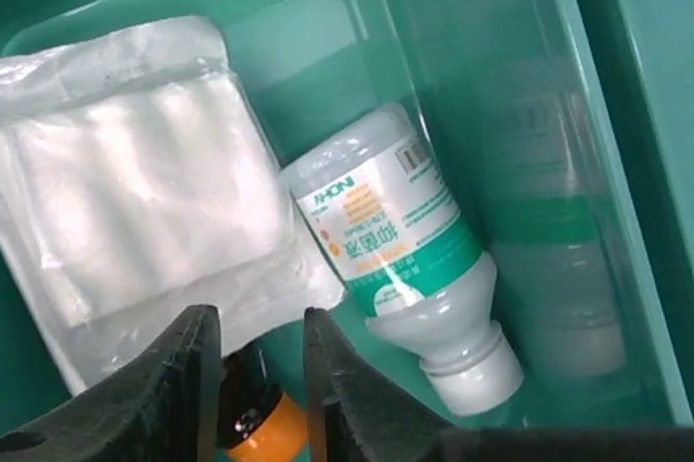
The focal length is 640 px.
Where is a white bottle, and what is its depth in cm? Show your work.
Position in the image: (380, 210)
Edges: (338, 132), (495, 406)
Apparent size = √((495 − 338)² + (406 − 132)²) = 316 px
Physical size ≈ 10.0 cm
Depth = focal length × physical size / apparent size = 640 × 10.0 / 316 = 20.3 cm
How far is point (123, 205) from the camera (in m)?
0.179
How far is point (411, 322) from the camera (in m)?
0.193
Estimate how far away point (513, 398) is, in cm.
23.5
